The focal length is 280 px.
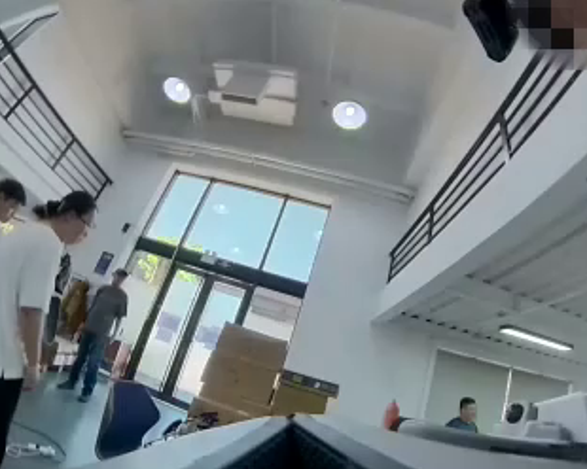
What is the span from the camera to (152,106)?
19.680 feet

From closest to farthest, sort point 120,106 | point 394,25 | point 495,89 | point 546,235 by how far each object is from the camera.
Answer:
point 546,235
point 495,89
point 394,25
point 120,106

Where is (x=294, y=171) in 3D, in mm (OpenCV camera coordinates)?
(21, -1205, 5385)

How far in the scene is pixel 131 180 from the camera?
579.1 centimetres

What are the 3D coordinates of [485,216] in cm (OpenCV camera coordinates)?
(144.6, -16.3, 195.0)

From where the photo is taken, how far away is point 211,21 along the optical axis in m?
4.29

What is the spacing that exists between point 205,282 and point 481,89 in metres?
5.09

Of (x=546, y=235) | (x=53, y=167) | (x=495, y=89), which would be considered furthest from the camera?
(x=53, y=167)

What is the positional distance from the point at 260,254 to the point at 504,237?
4033mm

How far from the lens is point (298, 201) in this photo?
5.66 meters

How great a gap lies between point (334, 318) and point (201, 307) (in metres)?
2.31

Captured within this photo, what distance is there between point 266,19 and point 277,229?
3633 millimetres

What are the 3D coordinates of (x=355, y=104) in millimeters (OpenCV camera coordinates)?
(915, -1944, 4101)

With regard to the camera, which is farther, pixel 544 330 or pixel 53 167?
pixel 53 167

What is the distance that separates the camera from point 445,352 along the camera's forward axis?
4078mm

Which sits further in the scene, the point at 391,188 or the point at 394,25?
the point at 391,188

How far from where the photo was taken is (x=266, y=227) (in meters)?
5.43

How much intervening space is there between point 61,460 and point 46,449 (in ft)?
0.44

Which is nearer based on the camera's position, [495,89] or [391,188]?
[495,89]

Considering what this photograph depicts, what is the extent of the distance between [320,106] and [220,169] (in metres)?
2.35

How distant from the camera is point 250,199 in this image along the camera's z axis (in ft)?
18.92

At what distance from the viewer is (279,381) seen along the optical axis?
2.81m

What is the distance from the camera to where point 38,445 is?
1.23 m
